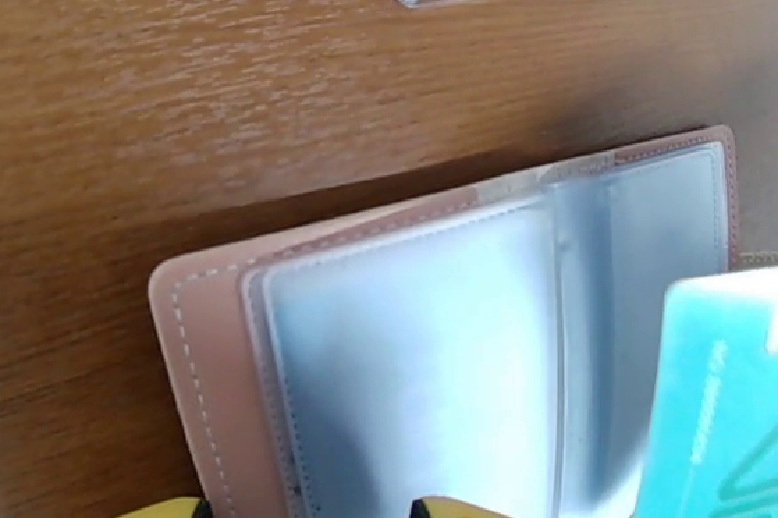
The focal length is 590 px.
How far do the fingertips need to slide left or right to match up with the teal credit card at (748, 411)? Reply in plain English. The side-to-side move that centers the gripper on the teal credit card at (748, 411) is 7.7 cm to the right.
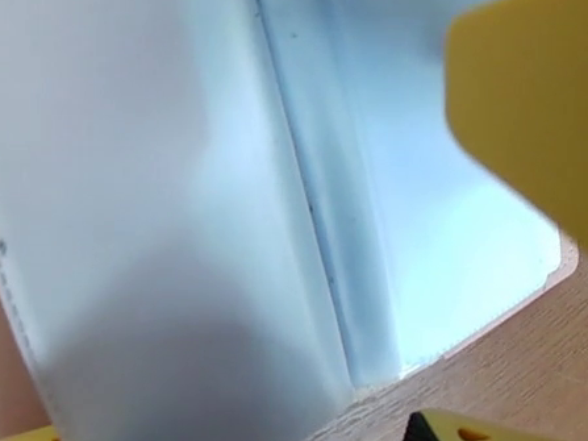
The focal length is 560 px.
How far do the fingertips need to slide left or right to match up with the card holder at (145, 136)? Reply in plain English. The side-to-side move that centers the gripper on the card holder at (145, 136) is 2.3 cm to the left.
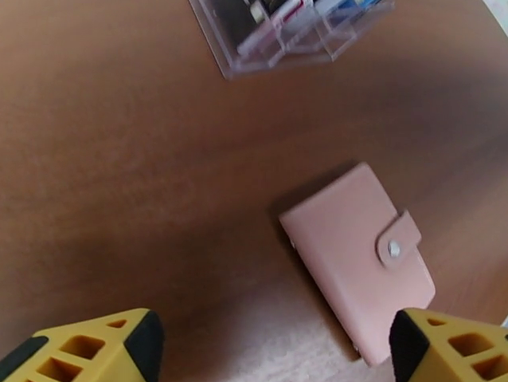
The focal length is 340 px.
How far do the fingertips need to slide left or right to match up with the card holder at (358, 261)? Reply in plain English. The side-to-side move that centers the gripper on the card holder at (358, 261) is 4.2 cm to the right.
